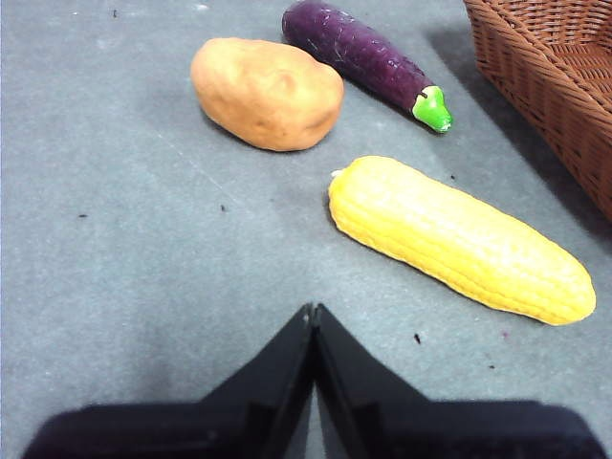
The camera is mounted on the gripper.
Q1. The green cap and the corn: which is further from the camera?
A1. green cap

Q2. Could you tell me the width of the corn? Measure in m.
A2. 0.043

Q3. What's the green cap's width? Measure in m.
A3. 0.027

Q4. Estimate the potato's real width, not how big it looks in the image. Measure in m.
A4. 0.060

Q5. wondering how long the corn is
Measure in m.
A5. 0.135

